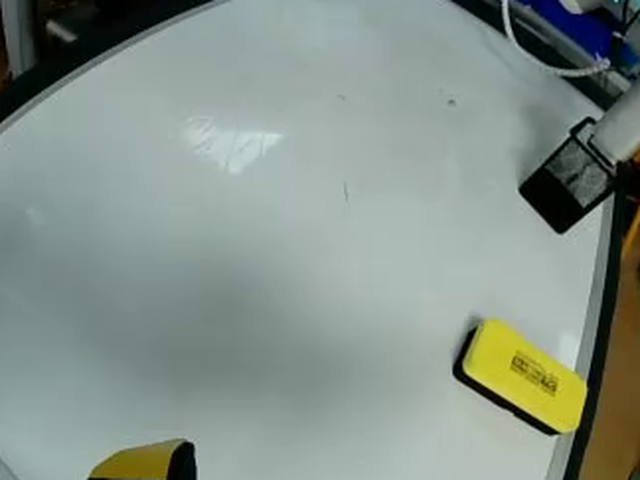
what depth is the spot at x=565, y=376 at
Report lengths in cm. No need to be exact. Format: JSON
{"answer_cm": 27}
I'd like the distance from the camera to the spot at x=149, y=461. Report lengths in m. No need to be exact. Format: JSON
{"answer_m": 0.08}
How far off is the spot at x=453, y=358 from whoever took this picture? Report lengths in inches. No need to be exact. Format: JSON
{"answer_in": 11}
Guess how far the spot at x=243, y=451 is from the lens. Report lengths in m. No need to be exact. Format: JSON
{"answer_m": 0.23}
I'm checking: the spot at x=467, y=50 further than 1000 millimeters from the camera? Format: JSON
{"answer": false}
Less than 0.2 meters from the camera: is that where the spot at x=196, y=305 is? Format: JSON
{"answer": false}
